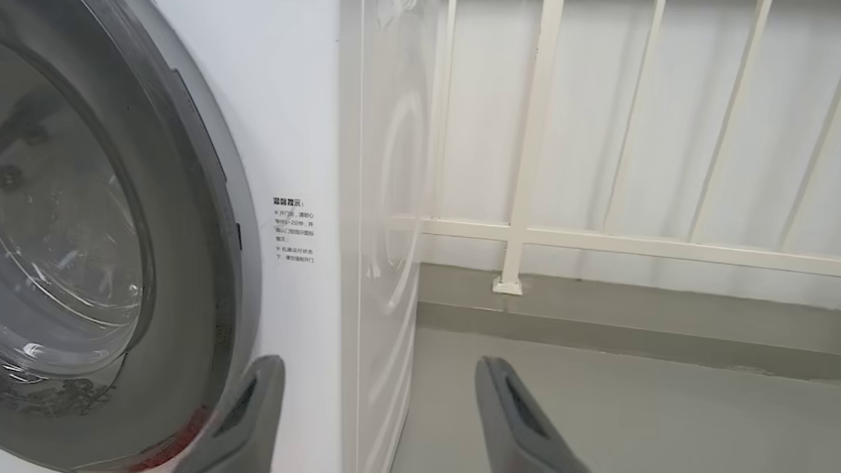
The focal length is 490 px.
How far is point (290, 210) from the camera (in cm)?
33.8
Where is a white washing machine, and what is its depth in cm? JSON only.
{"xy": [94, 121], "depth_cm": 31.6}
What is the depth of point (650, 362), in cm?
106.8
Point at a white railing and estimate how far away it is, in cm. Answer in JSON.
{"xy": [517, 233], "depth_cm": 112.2}
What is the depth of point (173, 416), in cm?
40.0
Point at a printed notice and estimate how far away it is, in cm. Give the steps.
Location: (292, 215)
Edges: (295, 197), (295, 263)
Apparent size = 263 - 197 = 66 px
Real size ≈ 4.7 cm
Distance = focal length * real size / apparent size = 490 * 4.7 / 66 = 34.9 cm
